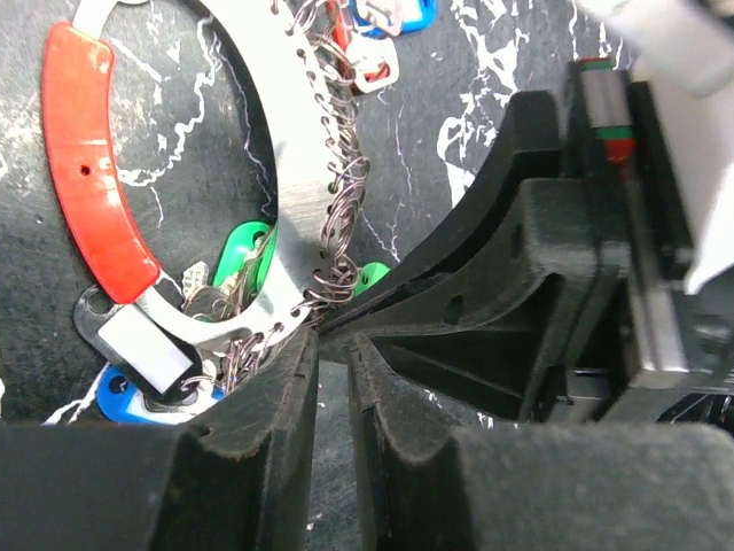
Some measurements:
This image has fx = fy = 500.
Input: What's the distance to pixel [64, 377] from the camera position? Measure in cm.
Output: roughly 14.9 cm
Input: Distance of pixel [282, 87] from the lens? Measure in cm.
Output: roughly 17.7 cm
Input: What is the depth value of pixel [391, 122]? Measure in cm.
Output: roughly 21.3 cm
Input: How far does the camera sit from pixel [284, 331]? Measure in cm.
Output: roughly 18.4 cm
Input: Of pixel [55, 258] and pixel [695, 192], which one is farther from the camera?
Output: pixel [55, 258]
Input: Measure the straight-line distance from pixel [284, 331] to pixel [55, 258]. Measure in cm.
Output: roughly 7.9 cm
